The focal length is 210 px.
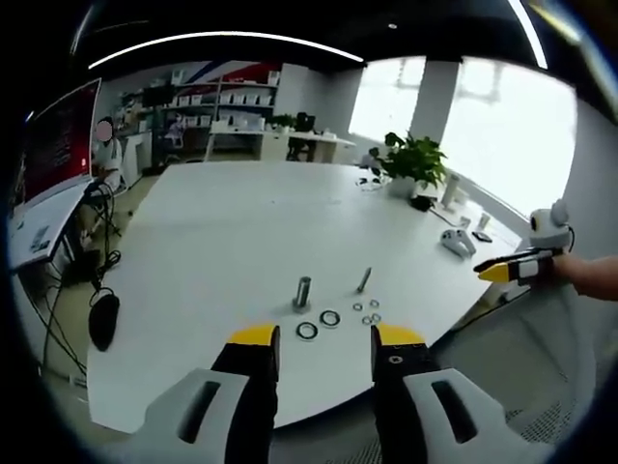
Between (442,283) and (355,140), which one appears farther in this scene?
(355,140)

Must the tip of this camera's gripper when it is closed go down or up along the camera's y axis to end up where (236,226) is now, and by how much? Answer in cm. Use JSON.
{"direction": "up", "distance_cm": 7.7}

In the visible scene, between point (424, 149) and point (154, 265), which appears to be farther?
point (424, 149)

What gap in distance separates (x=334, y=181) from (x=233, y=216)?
0.618m

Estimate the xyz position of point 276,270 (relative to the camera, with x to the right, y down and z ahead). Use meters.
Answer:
(-0.092, 0.068, 0.407)

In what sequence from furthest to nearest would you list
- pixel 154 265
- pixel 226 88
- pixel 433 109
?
1. pixel 226 88
2. pixel 433 109
3. pixel 154 265

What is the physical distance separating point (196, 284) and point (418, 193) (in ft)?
3.648

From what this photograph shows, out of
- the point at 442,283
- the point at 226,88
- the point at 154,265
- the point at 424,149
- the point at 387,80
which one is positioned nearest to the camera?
the point at 154,265

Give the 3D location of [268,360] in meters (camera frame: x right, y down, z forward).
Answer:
(-0.022, 0.051, 0.071)

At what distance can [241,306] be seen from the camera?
0.313m

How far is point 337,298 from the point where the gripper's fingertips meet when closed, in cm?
26.0

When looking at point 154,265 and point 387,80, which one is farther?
point 387,80

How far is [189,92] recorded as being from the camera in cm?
317.2

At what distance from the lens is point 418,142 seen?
0.898 metres

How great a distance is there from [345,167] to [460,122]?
2043 millimetres

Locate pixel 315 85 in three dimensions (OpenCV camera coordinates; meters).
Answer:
(-0.181, -4.163, 4.529)

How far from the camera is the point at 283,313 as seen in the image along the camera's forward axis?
322mm

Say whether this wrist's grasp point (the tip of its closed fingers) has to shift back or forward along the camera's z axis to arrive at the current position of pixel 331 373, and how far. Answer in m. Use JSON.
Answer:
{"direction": "forward", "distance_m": 0.121}

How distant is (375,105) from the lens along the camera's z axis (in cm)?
337.9

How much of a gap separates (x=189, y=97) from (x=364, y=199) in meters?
5.109

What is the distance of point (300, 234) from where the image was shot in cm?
53.6

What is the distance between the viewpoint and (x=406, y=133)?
2.879 meters

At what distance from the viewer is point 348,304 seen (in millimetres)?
366

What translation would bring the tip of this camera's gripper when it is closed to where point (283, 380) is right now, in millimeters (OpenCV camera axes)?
(-49, 144, 99)

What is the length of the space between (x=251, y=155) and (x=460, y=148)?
4023mm

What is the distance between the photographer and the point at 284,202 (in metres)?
0.684

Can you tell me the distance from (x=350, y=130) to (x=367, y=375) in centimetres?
470.2
